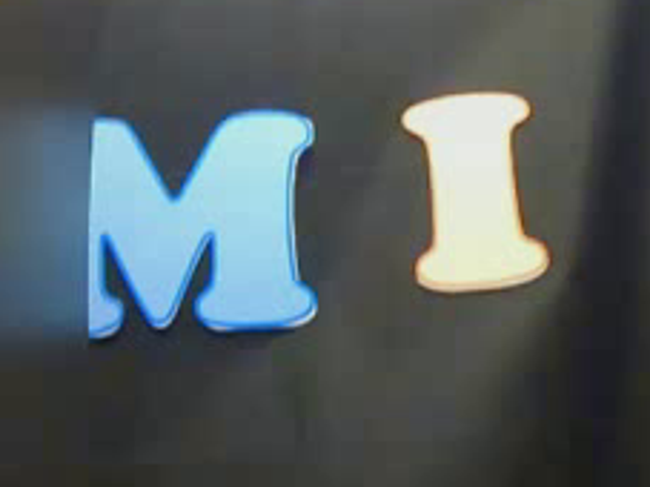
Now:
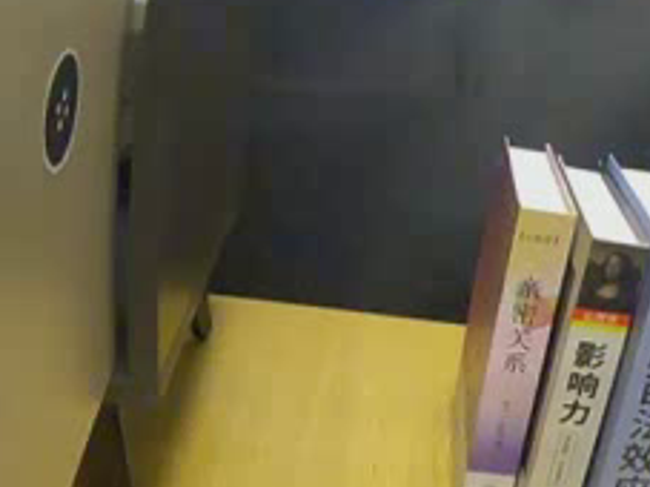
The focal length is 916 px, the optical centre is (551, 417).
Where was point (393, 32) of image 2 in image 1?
[229, 394]
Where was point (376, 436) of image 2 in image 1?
out of view
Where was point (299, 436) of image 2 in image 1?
out of view
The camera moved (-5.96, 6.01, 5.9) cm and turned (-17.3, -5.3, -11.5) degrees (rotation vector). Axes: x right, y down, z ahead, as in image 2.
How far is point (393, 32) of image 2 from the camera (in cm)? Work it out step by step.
Same point in image 1: (229, 394)
Lens distortion: too large to triangulate
Estimated depth ≈ 81.2 cm
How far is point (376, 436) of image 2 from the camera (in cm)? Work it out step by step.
Same point in image 1: out of view, so can't triangulate
Estimated depth ≈ 61.7 cm
